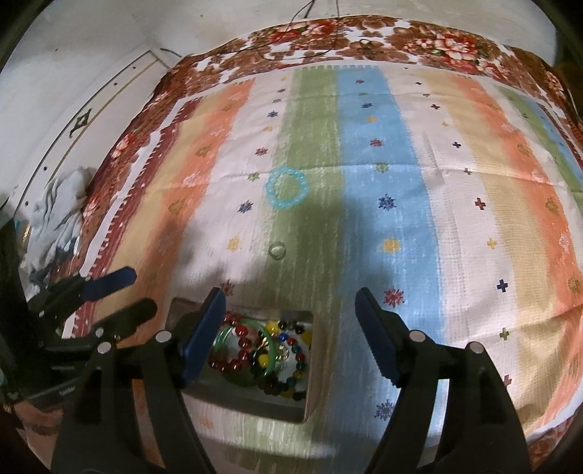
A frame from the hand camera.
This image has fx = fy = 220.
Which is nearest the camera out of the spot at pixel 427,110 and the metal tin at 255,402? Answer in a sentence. Of the spot at pixel 427,110 and the metal tin at 255,402, the camera is closer to the metal tin at 255,402.
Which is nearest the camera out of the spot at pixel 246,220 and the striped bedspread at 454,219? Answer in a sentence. Of the spot at pixel 246,220 and the striped bedspread at 454,219, the camera is closer to the striped bedspread at 454,219.
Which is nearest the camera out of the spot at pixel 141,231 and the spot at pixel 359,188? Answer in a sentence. Of the spot at pixel 141,231 and the spot at pixel 359,188, the camera is closer to the spot at pixel 359,188.
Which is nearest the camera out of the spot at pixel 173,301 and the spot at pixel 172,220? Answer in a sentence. Of the spot at pixel 173,301 and the spot at pixel 172,220, the camera is closer to the spot at pixel 173,301.
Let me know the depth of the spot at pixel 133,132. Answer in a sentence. The image puts the spot at pixel 133,132 at a depth of 23.4 in.
